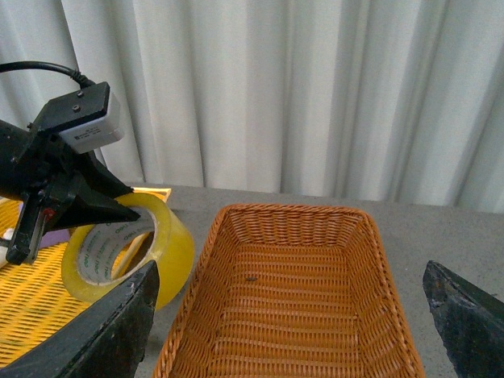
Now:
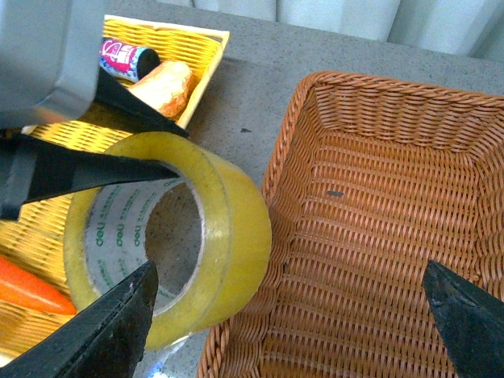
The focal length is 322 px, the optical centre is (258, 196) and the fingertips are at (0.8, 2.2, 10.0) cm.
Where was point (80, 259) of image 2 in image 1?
[75, 270]
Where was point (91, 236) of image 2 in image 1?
[81, 259]
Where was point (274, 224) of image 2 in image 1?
[206, 295]
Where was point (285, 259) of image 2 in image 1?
[216, 326]
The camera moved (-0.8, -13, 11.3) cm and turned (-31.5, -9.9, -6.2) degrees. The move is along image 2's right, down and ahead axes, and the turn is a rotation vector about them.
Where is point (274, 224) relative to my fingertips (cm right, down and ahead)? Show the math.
Same point in image 1: (206, 295)
Lens distortion: small
Corrected for the turn = (206, 295) rotated by (31.5, 9.9, 6.2) degrees = (263, 110)
Disparity in y = 110 - 224 = -114 px
Pixels from centre = 110 - 196 = -86 px
Depth = (focal length · move down - pixels from centre · move ahead) / disparity = (322 · (-13) - (-86) · 11.3) / (-114) = (-4186 - (-971.8)) / (-114) = -3214.2 / (-114) = 28.2 cm
Right of the camera = (x - centre x) · depth / focal length = (274 - 258) · 28.2 / 322 = 1.4 cm
Down from the camera = (y - centre y) · depth / focal length = (224 - 196) · 28.2 / 322 = 2.5 cm
Offset = (right, down, depth) - fingertips = (1.4, 2.5, 28.2) - (0.8, 2.2, 10.0) = (0.6, 0.3, 18.2) cm
Between the fingers? no
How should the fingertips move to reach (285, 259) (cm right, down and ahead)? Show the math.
Same point in image 1: (216, 326)
Lens distortion: small
Corrected for the turn = (216, 326) rotated by (31.5, 9.9, 6.2) degrees = (271, 140)
Disparity in y = 140 - 259 = -119 px
Pixels from centre = 140 - 196 = -56 px
Depth = (focal length · move down - pixels from centre · move ahead) / disparity = (322 · (-13) - (-56) · 11.3) / (-119) = (-4186 - (-632.8)) / (-119) = -3553.2 / (-119) = 29.9 cm
Right of the camera = (x - centre x) · depth / focal length = (285 - 258) · 29.9 / 322 = 2.5 cm
Down from the camera = (y - centre y) · depth / focal length = (259 - 196) · 29.9 / 322 = 5.8 cm
Offset = (right, down, depth) - fingertips = (2.5, 5.8, 29.9) - (0.8, 2.2, 10.0) = (1.7, 3.6, 19.9) cm
Between the fingers? no
